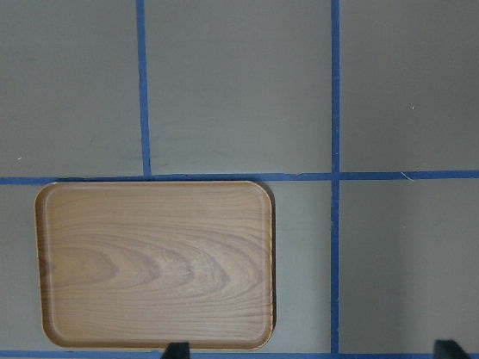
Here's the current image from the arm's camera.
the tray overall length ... 31.3 centimeters.
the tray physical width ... 22.3 centimeters.
